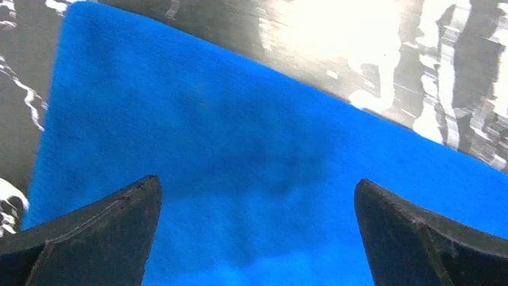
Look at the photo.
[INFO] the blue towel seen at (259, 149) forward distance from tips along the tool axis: 2.8 centimeters.
